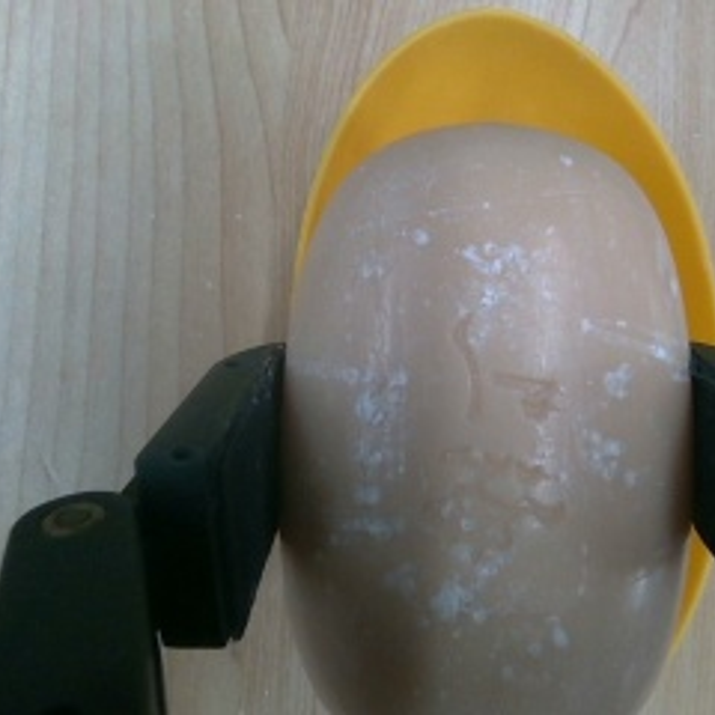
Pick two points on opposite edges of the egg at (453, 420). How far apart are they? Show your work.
Actual size: about 5.4 cm
Edges: (284, 420), (689, 420)
Size in the image = 689 - 284 = 405 px
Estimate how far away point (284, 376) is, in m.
0.09
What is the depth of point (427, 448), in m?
0.08
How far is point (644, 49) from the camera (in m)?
0.17
